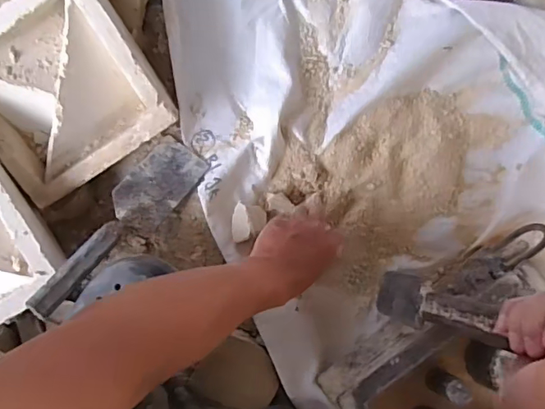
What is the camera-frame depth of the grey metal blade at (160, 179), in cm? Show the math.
Opposite edges: (190, 149), (122, 222)
Physical size across the line of sight ≈ 12.4 cm
Size in the image = √((190 − 122)² + (222 − 149)²) = 100 px
Focal length ≈ 510 px
Distance = focal length × physical size ÷ size in the image = 510 × 12.4 ÷ 100 = 63.2 cm
